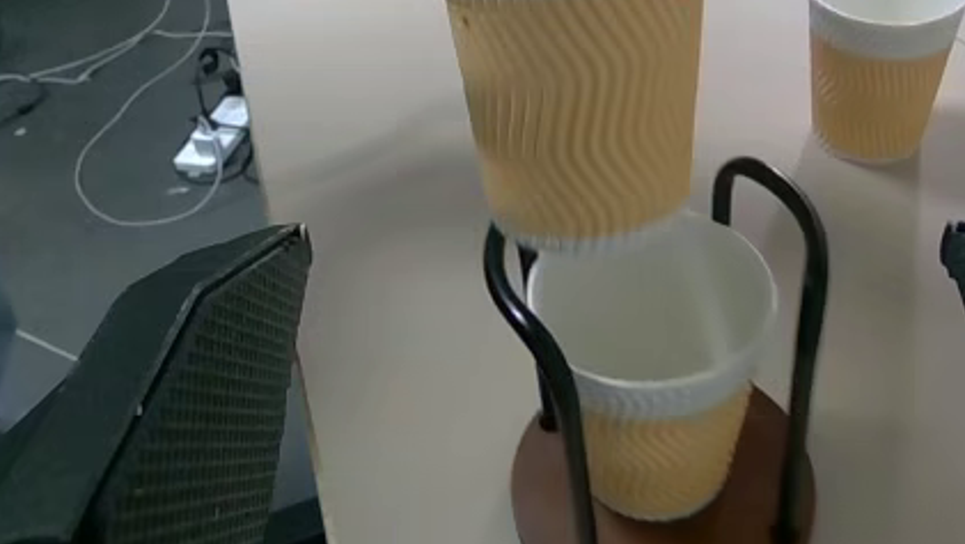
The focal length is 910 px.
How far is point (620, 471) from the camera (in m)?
0.276
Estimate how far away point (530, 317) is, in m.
0.234
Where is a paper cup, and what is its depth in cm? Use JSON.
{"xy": [578, 76], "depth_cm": 20.7}
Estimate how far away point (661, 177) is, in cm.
22.8
